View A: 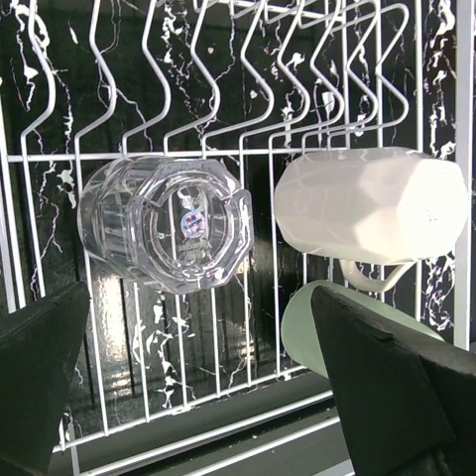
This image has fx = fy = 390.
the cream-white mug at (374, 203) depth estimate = 227 millimetres
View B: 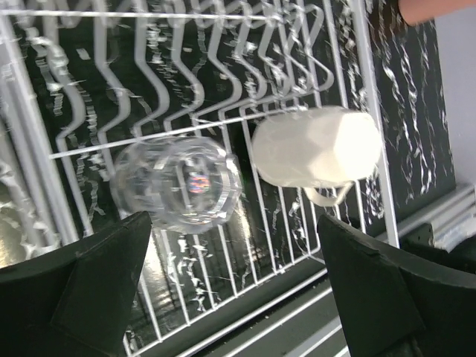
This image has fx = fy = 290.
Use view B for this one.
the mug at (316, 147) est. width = 126 millimetres
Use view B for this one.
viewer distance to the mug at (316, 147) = 250 millimetres
